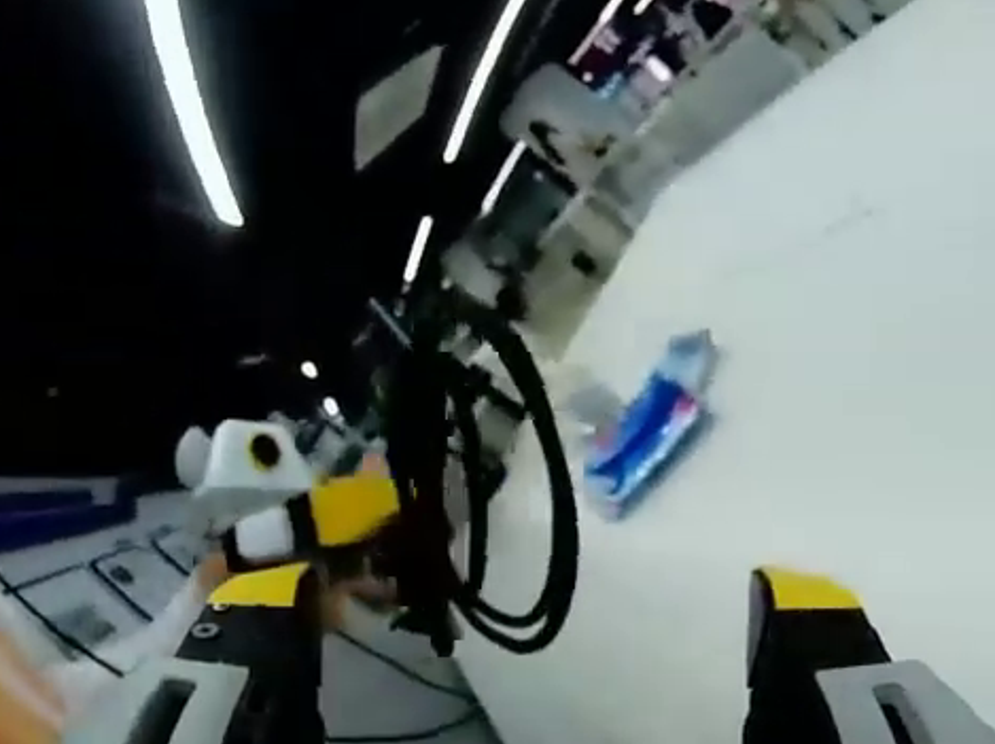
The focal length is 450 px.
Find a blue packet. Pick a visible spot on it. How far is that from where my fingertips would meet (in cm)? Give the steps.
Where the fingertips would meet: at (560, 555), depth ≈ 12.8 cm
Blue packet: at (654, 424), depth ≈ 41.8 cm
Ahead = object depth - fingertip depth = 41.8 - 12.8 = 29.0 cm
Right of the fingertips ≈ 11.4 cm
Down from the fingertips ≈ -0.4 cm
Straight-line distance = √(ahead² + right² + down²) = √(29.0² + 11.4² + (-0.4)²) = 31.2 cm
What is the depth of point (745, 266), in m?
0.496
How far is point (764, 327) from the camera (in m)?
0.391
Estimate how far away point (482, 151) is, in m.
4.985
